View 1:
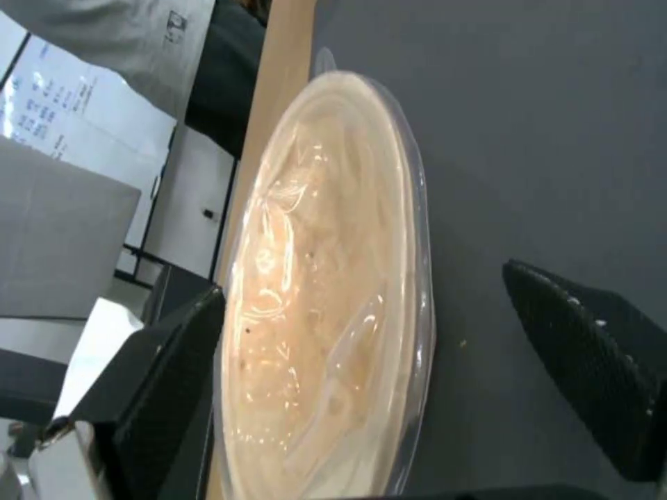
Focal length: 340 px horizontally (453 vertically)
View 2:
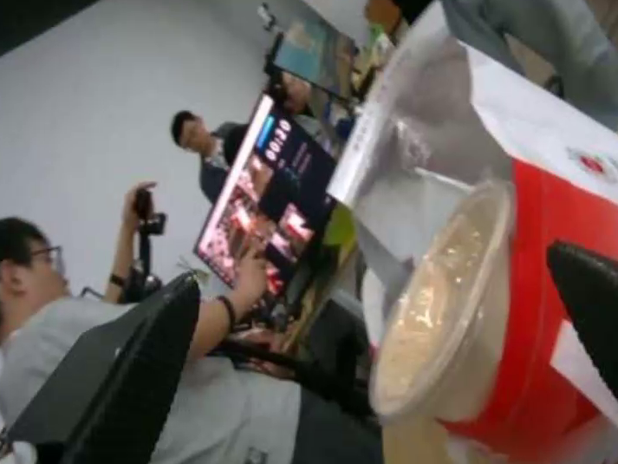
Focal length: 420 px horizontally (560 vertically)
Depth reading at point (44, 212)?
Point (44, 212) is at a depth of 112 inches.
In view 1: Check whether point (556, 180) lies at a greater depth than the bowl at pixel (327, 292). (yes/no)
no
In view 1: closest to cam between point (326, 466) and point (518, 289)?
Of point (326, 466) and point (518, 289), the camera is closer to point (518, 289).
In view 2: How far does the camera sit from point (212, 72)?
The photo places point (212, 72) at a depth of 168 inches.
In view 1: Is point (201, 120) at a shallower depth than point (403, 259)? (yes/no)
no
